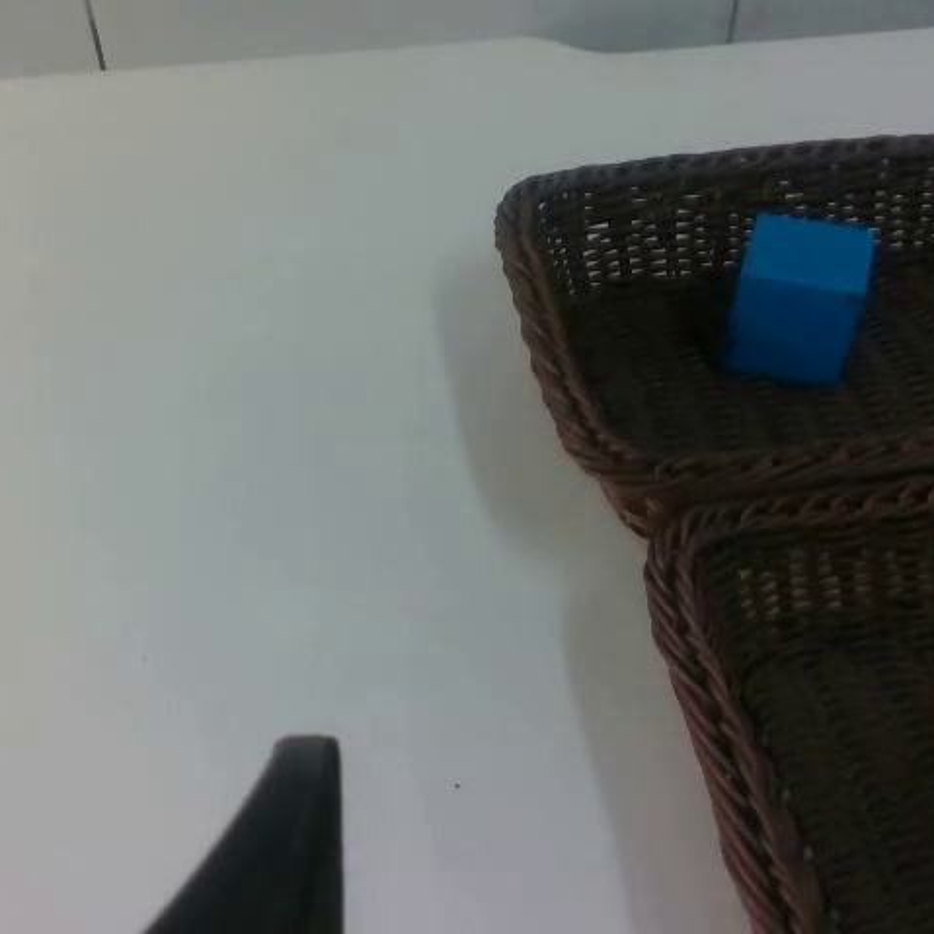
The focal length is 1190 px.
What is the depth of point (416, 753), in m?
0.43
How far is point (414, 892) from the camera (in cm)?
40.1
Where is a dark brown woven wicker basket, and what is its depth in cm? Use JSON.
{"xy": [624, 252], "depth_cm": 55.6}
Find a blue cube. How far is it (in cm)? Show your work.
Location: (802, 291)
Opposite edges: (784, 378), (816, 222)
Apparent size = √((816 − 784)² + (378 − 222)²) = 159 px
Actual size ≈ 6.7 cm
Depth = focal length × actual size / apparent size = 1190 × 6.7 / 159 = 50.1 cm
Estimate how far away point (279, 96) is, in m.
0.72
